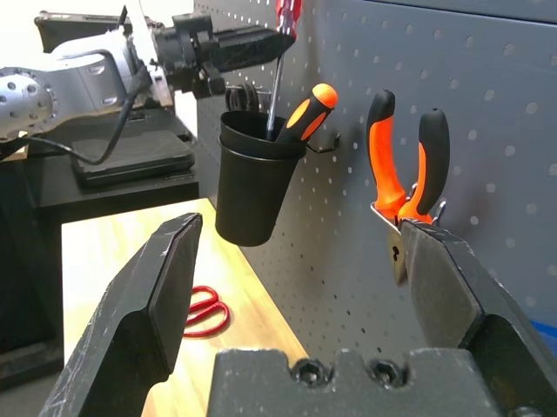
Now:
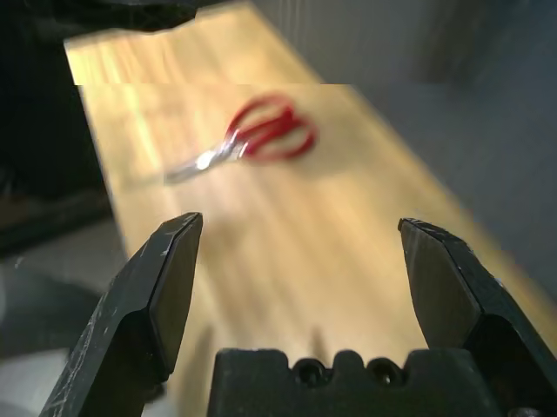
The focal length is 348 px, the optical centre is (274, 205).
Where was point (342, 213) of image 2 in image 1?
hidden
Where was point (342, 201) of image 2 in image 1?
hidden
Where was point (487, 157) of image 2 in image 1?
[336, 347]
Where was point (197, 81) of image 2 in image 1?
hidden
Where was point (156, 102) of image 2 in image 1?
hidden
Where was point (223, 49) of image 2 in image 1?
hidden
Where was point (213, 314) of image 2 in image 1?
out of view
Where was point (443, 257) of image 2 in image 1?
on the gripper
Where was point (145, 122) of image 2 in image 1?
hidden
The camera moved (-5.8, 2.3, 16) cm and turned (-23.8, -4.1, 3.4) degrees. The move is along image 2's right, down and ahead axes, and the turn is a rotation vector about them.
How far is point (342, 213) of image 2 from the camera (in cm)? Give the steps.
Same point in image 1: hidden, so can't triangulate
Estimated depth ≈ 32.6 cm
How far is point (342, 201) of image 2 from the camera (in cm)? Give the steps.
Same point in image 1: hidden, so can't triangulate
Estimated depth ≈ 33.3 cm
